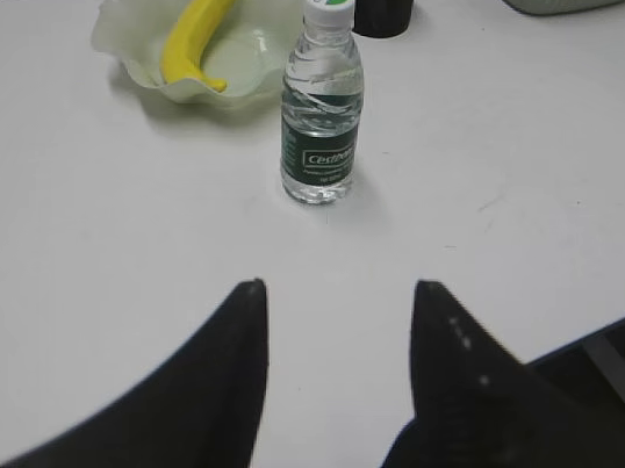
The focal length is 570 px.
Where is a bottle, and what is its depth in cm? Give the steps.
Pixel: (323, 98)
Edge pixels: (283, 92), (363, 96)
Apparent span = √((363 - 283)² + (96 - 92)²) = 80 px
Actual span ≈ 5.5 cm
Distance = focal length × actual span / apparent span = 570 × 5.5 / 80 = 39.2 cm
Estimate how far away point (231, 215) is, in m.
0.448
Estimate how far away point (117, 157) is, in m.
0.484
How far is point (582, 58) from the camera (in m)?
0.623
